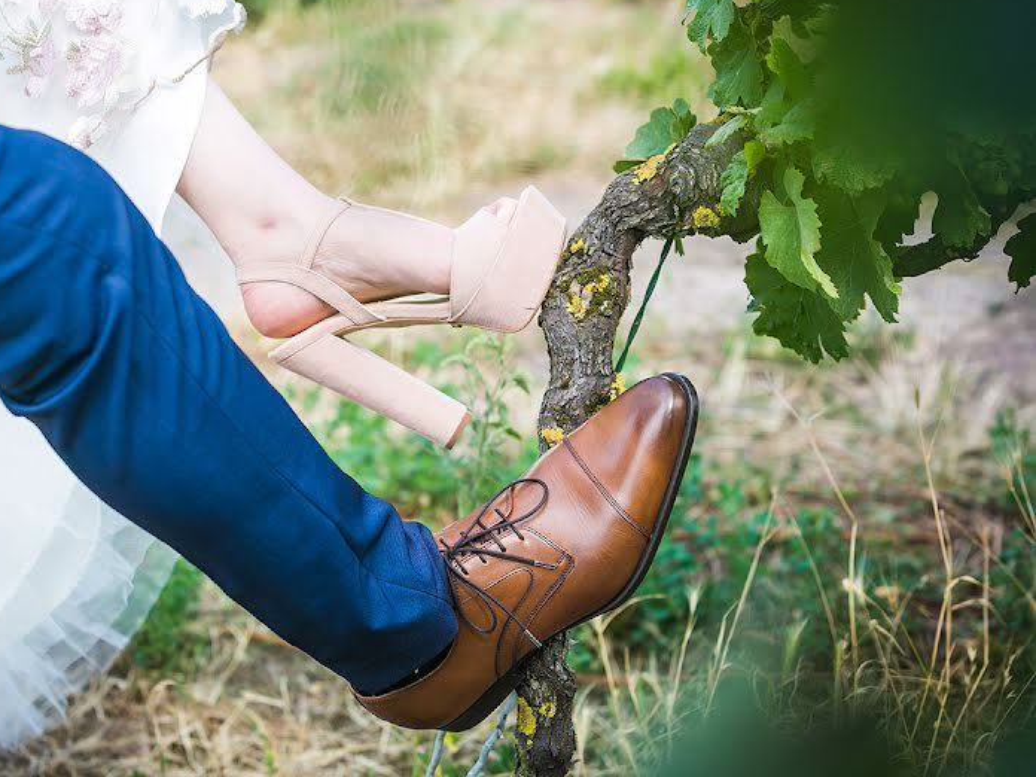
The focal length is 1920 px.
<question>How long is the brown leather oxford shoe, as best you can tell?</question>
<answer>Approximately 0.271 metres.</answer>
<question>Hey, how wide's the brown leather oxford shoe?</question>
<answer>Roughly 0.101 metres.</answer>
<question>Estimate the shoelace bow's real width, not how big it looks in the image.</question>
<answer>Maybe 0.097 metres.</answer>
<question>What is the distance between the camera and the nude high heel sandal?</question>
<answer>Close to 1.197 metres.</answer>
